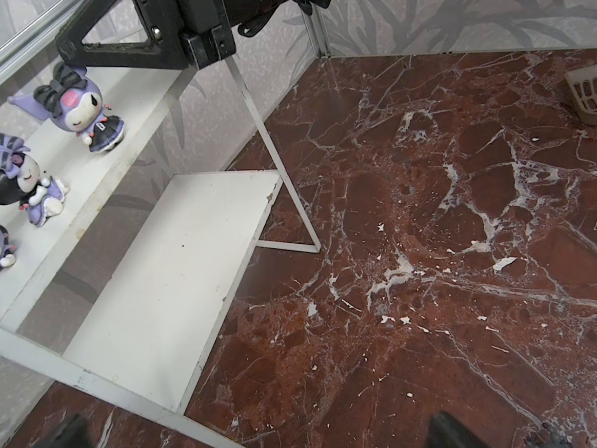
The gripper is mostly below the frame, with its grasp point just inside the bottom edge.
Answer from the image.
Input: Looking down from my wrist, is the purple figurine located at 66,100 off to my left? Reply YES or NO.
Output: YES
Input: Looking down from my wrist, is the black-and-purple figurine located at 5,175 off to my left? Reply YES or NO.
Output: YES
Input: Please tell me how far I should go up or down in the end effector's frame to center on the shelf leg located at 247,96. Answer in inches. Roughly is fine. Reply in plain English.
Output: The up/down move of the end effector in its own frame that lines it up with the shelf leg located at 247,96 is 2 in up.
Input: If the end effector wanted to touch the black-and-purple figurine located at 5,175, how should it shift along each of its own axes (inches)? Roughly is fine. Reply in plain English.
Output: The fingertips will meet the black-and-purple figurine located at 5,175 after a gripper-frame move of 6 in left, 1 in up and 6 in forward.
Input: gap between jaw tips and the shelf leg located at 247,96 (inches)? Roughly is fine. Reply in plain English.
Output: Straight-line range from the fingertips to the shelf leg located at 247,96: 13 in.
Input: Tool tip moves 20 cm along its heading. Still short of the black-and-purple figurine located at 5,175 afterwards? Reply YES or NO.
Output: NO
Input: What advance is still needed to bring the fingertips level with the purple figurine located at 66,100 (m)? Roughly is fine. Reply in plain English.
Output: Measured along the approach axis, the fingertips are short of the purple figurine located at 66,100 by 0.18 m.
